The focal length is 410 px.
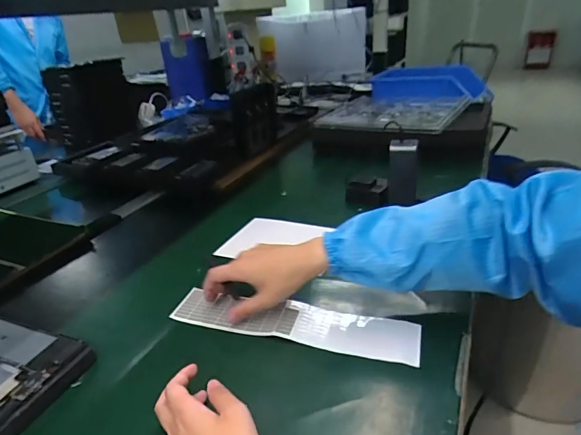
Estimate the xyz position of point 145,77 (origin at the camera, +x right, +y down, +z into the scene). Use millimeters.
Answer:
(-802, -770, 2205)

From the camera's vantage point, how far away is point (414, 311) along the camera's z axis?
544 millimetres

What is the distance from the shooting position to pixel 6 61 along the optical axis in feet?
5.628

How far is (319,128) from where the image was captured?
109.9 centimetres

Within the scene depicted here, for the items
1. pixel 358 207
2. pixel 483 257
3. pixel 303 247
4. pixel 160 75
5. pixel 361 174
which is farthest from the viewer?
pixel 160 75

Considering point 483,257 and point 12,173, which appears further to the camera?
point 12,173

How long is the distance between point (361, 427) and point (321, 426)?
0.038m

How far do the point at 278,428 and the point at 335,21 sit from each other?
1.767 m

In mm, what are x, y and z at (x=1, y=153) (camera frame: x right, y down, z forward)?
(-767, -169, 1031)

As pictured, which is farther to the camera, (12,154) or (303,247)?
(12,154)

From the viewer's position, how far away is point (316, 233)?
772 millimetres

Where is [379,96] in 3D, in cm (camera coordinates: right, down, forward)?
(28.0, -38.1, 131.3)

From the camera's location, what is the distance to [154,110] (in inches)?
72.53

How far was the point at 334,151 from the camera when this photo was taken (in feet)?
3.771

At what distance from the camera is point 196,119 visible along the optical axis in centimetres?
143.1

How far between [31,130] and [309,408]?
6.256 ft

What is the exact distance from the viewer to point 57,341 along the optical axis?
1.590 feet

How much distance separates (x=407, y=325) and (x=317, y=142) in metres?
0.696

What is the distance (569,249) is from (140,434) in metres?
0.430

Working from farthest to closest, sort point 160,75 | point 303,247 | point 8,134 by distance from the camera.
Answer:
point 160,75, point 8,134, point 303,247

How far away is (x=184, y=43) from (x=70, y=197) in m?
0.761

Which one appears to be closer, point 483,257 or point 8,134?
point 483,257

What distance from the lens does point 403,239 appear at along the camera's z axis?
1.541ft
